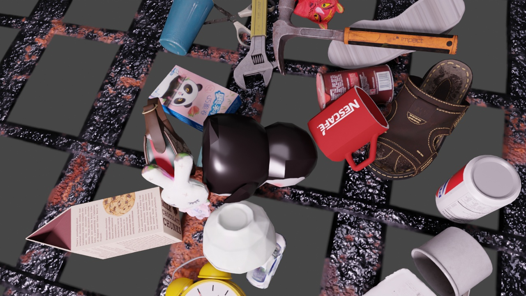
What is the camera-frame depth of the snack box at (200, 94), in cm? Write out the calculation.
Edge pixels: (166, 75), (235, 112)
True span across the view ≈ 14.5 cm
Apparent span = √((235 − 166)² + (112 − 75)²) = 78 px
Focal length ≈ 380 px
Distance = focal length × true span / apparent span = 380 × 14.5 / 78 = 70.6 cm
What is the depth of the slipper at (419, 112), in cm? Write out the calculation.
Edge pixels: (459, 60), (381, 178)
True span across the view ≈ 23.5 cm
Apparent span = √((459 − 381)² + (178 − 60)²) = 141 px
Distance = focal length × true span / apparent span = 380 × 23.5 / 141 = 63.3 cm
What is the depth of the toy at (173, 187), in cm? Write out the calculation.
Edge pixels: (176, 155), (206, 217)
True span across the view ≈ 10.1 cm
Apparent span = √((206 − 176)² + (217 − 155)²) = 69 px
Distance = focal length × true span / apparent span = 380 × 10.1 / 69 = 55.6 cm
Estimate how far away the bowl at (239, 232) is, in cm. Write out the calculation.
Edge pixels: (202, 237), (275, 237)
True span across the view ≈ 11.1 cm
Apparent span = 275 − 202 = 73 px
Distance = focal length × true span / apparent span = 380 × 11.1 / 73 = 57.8 cm
